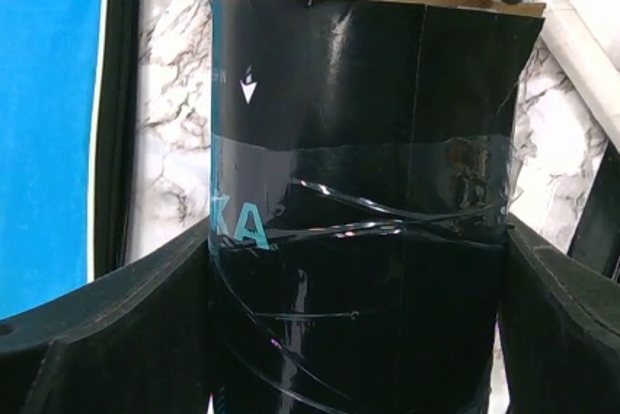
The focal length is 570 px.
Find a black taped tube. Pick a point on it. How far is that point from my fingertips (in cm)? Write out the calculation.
Where the fingertips would meet: at (362, 227), depth ≈ 14.9 cm
Black taped tube: at (361, 112), depth ≈ 9.3 cm
Forward = object depth − fingertip depth = 9.3 − 14.9 = -5.6 cm
Right of the fingertips ≈ 0.2 cm
Down from the fingertips ≈ -2.6 cm
Distance = √(forward² + right² + down²) = √((-5.6)² + 0.2² + (-2.6)²) = 6.2 cm
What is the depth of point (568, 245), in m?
0.327
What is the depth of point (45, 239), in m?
0.277
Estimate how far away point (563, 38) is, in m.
0.345
